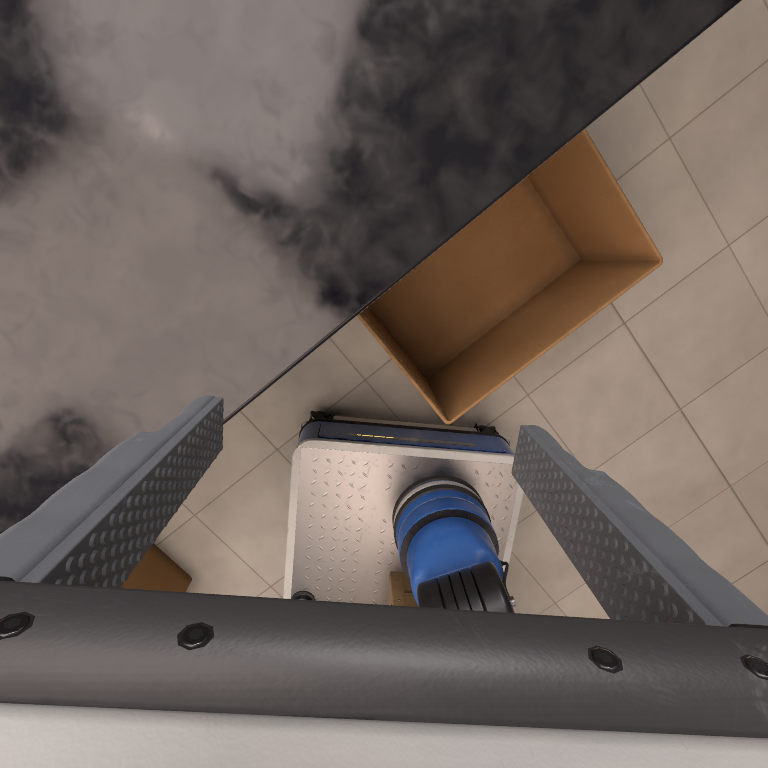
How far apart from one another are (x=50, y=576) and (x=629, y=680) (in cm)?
10.1

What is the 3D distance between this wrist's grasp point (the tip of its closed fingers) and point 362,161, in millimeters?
321

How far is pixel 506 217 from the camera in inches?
46.22

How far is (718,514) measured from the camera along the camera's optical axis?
1.444 meters

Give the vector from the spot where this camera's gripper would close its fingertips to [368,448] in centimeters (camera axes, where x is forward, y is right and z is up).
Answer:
(83.2, -2.9, -12.0)

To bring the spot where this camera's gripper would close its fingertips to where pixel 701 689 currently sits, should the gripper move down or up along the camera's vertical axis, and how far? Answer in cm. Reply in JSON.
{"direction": "down", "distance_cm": 1.9}

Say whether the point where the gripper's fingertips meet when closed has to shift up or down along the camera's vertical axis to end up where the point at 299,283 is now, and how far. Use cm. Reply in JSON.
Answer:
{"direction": "up", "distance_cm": 12.1}

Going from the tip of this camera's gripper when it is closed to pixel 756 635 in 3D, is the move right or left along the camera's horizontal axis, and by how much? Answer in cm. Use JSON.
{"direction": "right", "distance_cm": 6.6}

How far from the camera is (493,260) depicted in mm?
1200

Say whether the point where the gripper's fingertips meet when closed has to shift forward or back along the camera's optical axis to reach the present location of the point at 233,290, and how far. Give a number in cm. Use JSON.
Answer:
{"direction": "forward", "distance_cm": 25.0}

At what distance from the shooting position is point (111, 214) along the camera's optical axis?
434 mm

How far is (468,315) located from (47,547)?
3.925 feet

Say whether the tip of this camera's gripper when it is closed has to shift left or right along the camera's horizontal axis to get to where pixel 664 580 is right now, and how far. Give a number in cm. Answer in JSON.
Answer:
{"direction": "right", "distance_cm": 7.0}

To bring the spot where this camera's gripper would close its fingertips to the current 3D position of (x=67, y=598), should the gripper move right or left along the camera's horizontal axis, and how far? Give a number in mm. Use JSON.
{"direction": "left", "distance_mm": 41}

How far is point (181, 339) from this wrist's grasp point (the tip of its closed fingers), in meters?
0.333

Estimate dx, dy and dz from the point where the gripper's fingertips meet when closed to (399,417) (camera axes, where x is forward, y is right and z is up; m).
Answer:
(1.101, 0.048, -0.070)

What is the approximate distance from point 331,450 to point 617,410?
0.839 m

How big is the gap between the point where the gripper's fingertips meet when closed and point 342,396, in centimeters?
108.2

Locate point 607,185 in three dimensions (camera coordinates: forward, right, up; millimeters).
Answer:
(869, 414, 368)

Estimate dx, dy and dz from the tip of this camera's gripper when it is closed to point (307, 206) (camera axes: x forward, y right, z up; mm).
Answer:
(233, -67, 190)
